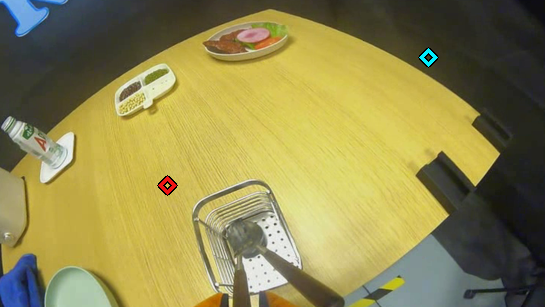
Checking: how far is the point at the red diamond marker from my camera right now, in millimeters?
It's about 353 millimeters away.
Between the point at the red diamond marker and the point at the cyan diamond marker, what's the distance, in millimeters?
The distance is about 588 millimeters.
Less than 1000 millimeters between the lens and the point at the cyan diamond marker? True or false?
True.
